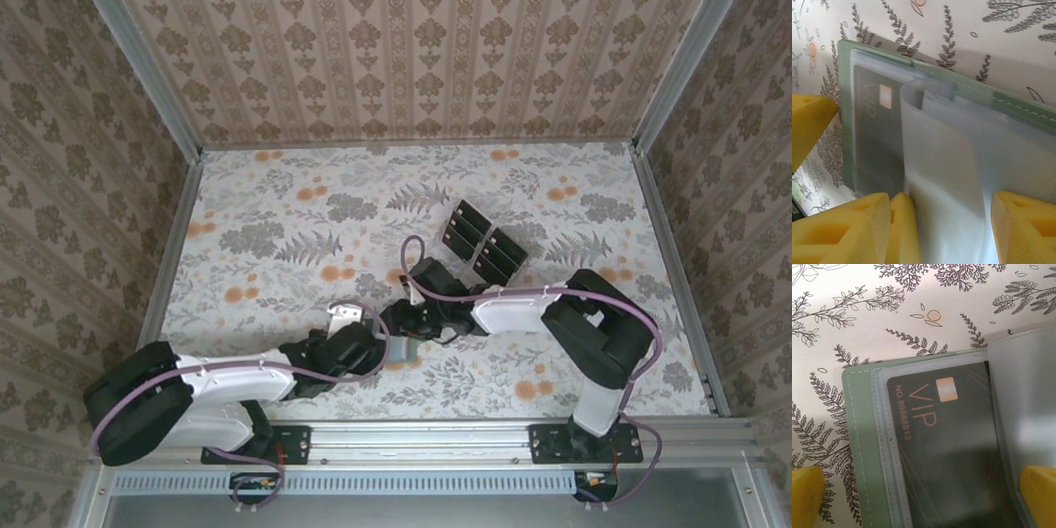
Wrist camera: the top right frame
Report the horizontal and vertical correction that brings the gripper in line with the filmy sleeve leaf at pixel (x=942, y=165). Give it in centimetres.
right: 0.1 cm, then up: 0.7 cm
How far forward, along the gripper's axis, is the filmy sleeve leaf at pixel (x=942, y=165) from the tips of the jaws? Give it in centimetres.
1.3 cm
